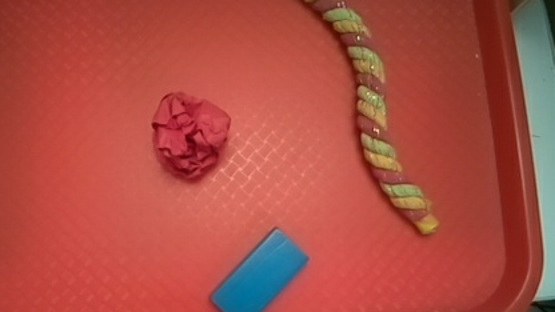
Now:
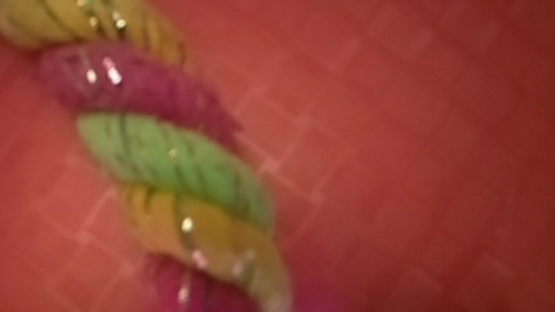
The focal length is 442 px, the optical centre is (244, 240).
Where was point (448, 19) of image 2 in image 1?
[422, 39]
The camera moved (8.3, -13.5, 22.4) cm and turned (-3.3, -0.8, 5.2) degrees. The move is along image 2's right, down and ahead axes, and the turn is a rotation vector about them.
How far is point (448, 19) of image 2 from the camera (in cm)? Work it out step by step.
Same point in image 1: (422, 39)
Lens distortion: too large to triangulate
Depth: about 6.7 cm
